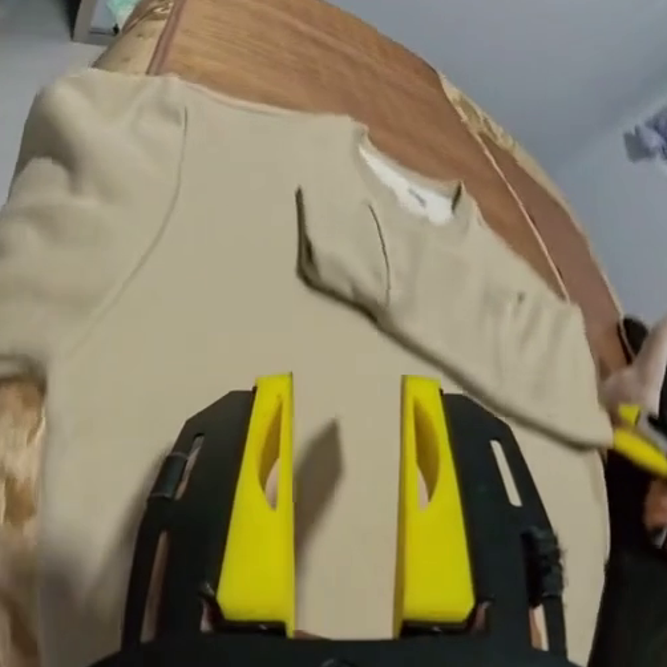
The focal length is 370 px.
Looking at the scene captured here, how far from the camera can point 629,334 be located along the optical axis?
102.2 cm

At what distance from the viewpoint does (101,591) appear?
0.116 meters

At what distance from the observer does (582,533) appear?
0.376 metres

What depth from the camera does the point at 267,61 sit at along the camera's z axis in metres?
0.485

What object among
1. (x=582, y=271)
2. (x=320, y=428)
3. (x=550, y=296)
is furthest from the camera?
(x=582, y=271)

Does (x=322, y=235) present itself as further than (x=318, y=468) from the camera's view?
Yes

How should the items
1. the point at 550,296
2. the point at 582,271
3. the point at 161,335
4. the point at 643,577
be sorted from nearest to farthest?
the point at 161,335, the point at 643,577, the point at 550,296, the point at 582,271

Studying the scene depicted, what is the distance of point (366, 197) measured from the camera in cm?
40.5

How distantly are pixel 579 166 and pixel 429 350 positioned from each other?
9.795ft

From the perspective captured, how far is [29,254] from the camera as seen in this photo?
7.28 inches

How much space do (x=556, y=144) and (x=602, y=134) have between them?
0.420 m

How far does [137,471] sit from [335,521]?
0.118 m

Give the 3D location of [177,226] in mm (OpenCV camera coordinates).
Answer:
(-103, -73, 236)

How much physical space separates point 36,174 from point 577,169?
318.6 cm

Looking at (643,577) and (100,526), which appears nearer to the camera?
(100,526)

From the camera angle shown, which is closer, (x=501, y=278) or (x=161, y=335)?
(x=161, y=335)

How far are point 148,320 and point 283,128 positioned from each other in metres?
0.286

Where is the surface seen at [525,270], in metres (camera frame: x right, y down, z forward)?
(0.335, -0.119, 0.609)

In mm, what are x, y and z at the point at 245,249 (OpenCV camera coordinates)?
(-63, -61, 263)

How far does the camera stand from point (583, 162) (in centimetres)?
232.4

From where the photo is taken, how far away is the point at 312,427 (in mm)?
229

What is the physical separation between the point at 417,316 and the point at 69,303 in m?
0.266

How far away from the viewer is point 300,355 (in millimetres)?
250
